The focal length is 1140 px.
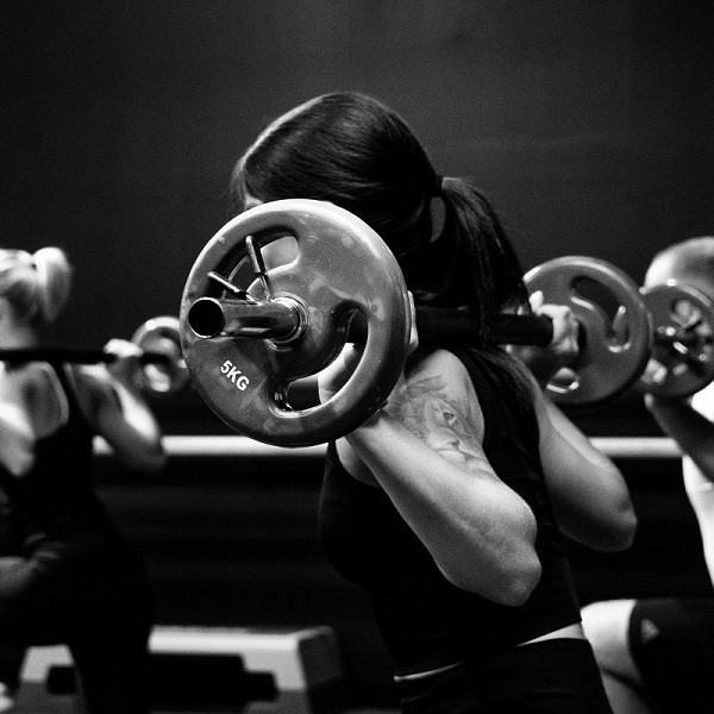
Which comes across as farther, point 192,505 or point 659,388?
point 192,505

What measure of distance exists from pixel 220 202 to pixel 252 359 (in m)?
3.42

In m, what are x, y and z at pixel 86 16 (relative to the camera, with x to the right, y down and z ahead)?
(-1.13, -1.43, 4.79)

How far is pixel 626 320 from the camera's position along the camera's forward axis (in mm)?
2225

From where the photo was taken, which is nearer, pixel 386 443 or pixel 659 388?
pixel 386 443

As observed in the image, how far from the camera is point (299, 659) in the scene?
12.5ft

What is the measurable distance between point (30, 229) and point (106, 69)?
2.44ft

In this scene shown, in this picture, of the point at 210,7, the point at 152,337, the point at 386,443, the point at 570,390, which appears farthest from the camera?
the point at 210,7

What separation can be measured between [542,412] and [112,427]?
1.90m

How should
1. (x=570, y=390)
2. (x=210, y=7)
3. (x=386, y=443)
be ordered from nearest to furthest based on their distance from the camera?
(x=386, y=443) < (x=570, y=390) < (x=210, y=7)

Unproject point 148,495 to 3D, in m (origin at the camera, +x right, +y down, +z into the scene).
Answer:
(-0.85, 0.56, 4.65)

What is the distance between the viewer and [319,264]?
1.22 m

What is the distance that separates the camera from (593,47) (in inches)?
159

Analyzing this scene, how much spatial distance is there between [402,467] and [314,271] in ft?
0.75

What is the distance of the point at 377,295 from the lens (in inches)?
46.7

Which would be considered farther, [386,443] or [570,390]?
[570,390]

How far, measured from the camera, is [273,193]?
1.44m

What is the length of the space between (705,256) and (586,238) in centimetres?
126

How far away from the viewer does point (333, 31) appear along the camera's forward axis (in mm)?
4418

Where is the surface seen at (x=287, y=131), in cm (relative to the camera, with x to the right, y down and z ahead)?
(-9, -29, 145)

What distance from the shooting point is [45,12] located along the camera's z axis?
4.86 m

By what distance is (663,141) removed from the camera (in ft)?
13.0

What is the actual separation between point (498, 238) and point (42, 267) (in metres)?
2.04
